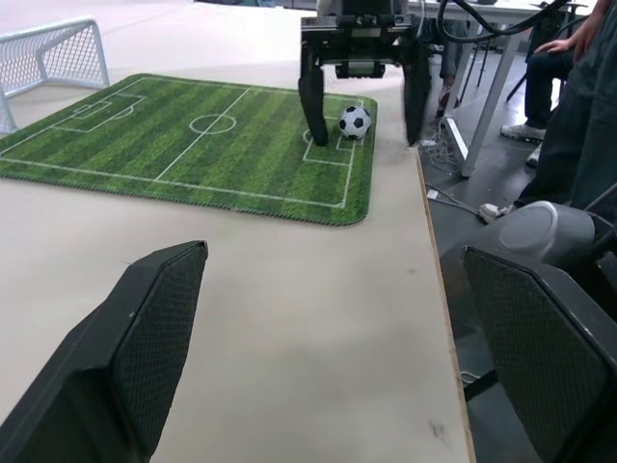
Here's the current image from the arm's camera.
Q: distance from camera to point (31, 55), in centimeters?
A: About 29.7 centimeters.
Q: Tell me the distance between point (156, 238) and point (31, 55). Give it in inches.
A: Straight line: 9.4 inches.
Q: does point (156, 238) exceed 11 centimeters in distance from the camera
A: yep
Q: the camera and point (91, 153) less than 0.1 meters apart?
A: nope
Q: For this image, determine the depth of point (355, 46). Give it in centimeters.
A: It's roughly 24.9 centimeters from the lens.
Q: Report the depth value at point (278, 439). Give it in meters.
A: That's 0.109 meters.
